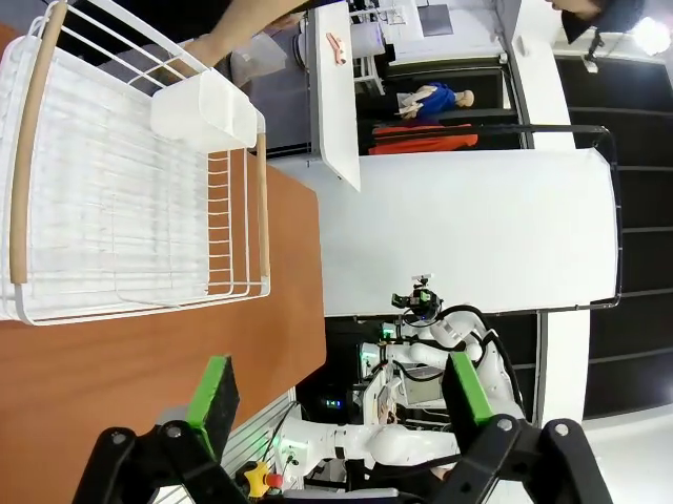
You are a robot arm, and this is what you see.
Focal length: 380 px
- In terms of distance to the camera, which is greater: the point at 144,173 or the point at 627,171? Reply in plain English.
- Seen from the camera, of the point at 144,173 and the point at 627,171 the further one is the point at 627,171.
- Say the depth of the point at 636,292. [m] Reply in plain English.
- Seen from the camera, the point at 636,292 lies at a depth of 3.12m.
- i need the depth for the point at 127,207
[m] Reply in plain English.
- Judging by eye, the point at 127,207 is 0.47m from the camera.
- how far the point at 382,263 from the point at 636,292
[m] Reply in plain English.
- Measured in 3D, the distance from the point at 382,263 to the point at 636,292 is 3.22m.
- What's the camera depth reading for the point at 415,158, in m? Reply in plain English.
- The estimated depth of the point at 415,158 from the camera is 1.81m.
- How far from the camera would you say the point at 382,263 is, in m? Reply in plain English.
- Measured from the camera, the point at 382,263 is 1.86m away.
